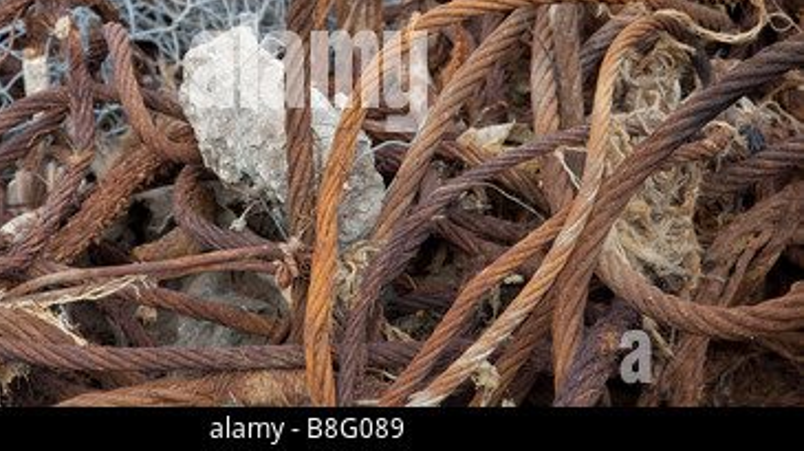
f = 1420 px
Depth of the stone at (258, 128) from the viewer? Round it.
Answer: about 127 cm
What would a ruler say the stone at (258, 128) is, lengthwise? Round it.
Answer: about 23 cm
